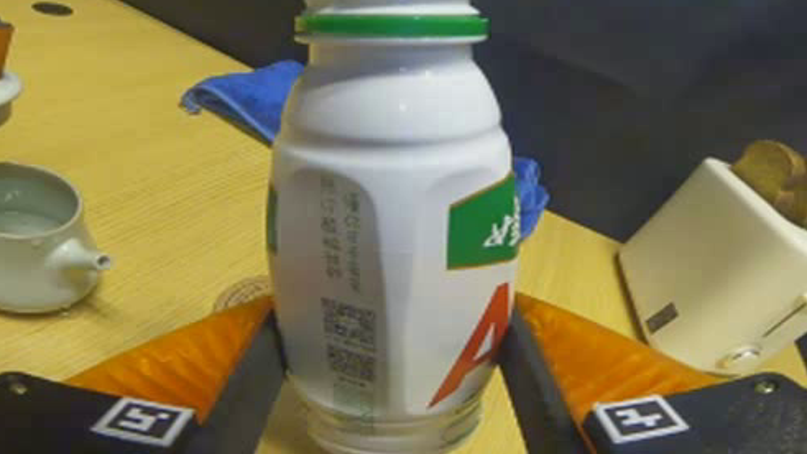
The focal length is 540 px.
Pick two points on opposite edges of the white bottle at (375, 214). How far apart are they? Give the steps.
Real size ≈ 5.3 cm
Edges: (268, 214), (518, 214)
Size in pixels = 518 - 268 = 250 px
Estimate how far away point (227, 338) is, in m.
0.12
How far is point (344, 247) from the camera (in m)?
0.10
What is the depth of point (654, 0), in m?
0.44
